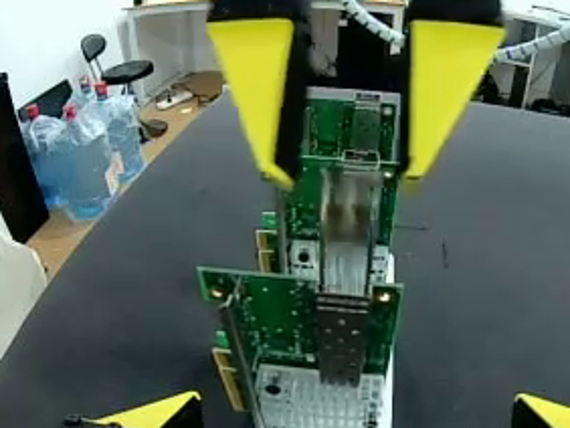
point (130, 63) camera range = 2.35 m
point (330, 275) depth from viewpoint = 0.11 m
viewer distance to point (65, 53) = 2.15 m
